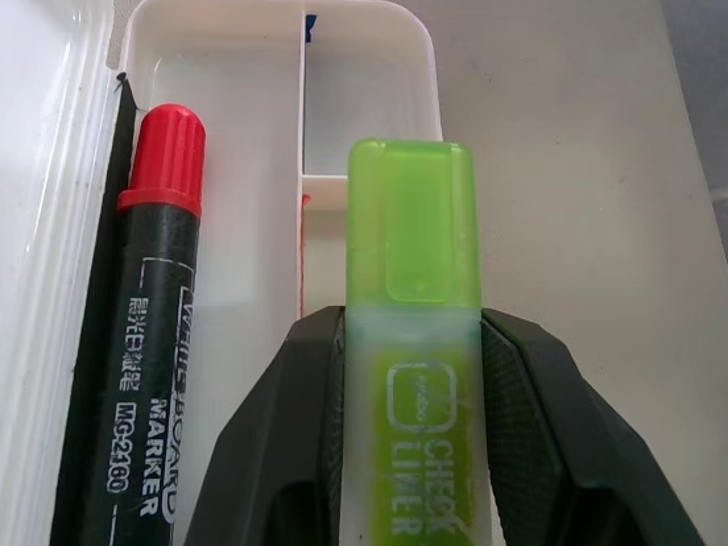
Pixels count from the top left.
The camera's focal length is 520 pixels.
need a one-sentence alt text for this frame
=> A gripper holds a green highlighter-style pen above a white compartment tray with a marker in it.
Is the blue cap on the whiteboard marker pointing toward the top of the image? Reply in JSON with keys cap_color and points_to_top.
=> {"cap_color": "red", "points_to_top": true}
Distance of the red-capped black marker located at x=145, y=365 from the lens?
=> 4.7 inches
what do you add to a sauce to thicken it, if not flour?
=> cornstarch slurry
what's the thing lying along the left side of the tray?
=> a whiteboard marker
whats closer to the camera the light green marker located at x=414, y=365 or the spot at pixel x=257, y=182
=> the light green marker located at x=414, y=365
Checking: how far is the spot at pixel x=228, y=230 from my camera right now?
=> 5.8 inches
